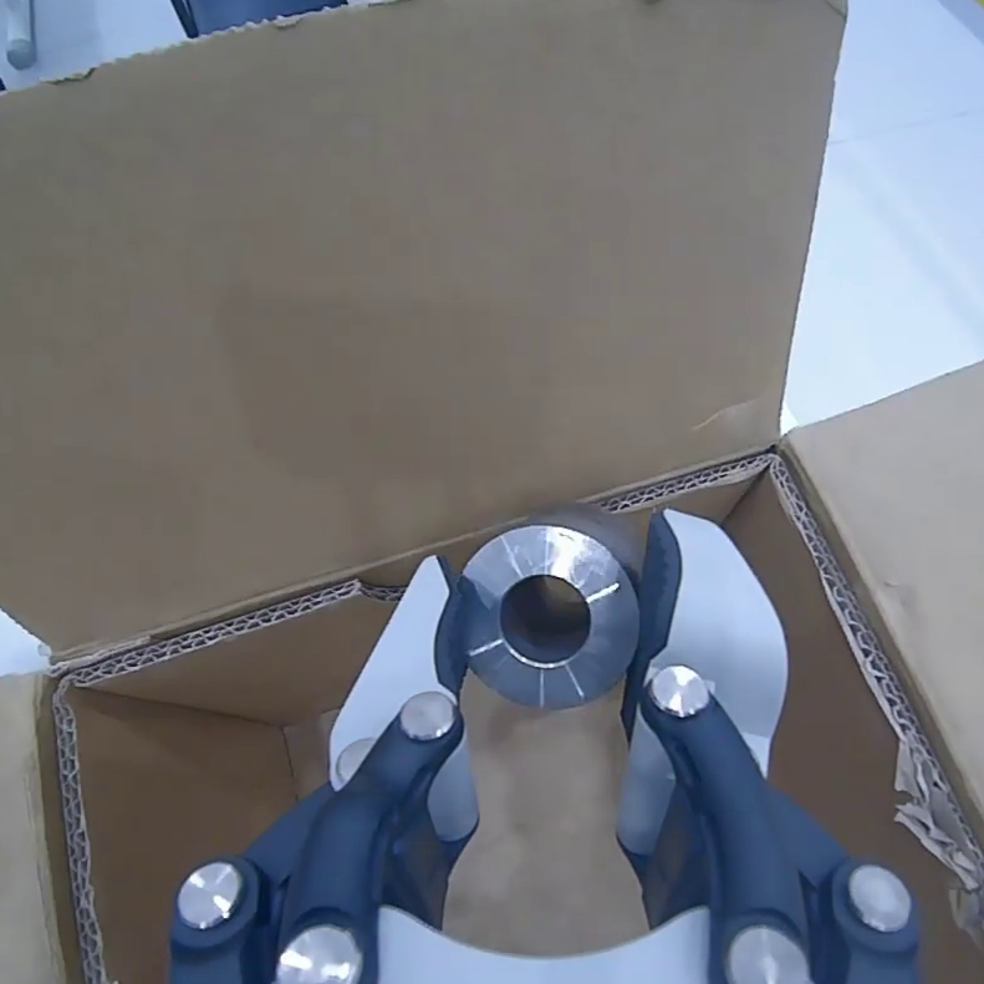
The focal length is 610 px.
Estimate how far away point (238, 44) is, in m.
0.089
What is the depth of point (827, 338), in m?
1.205
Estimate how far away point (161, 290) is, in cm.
10.8
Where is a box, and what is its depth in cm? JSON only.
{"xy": [188, 341], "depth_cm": 11.6}
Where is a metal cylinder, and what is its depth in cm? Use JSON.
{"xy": [554, 605], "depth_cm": 12.0}
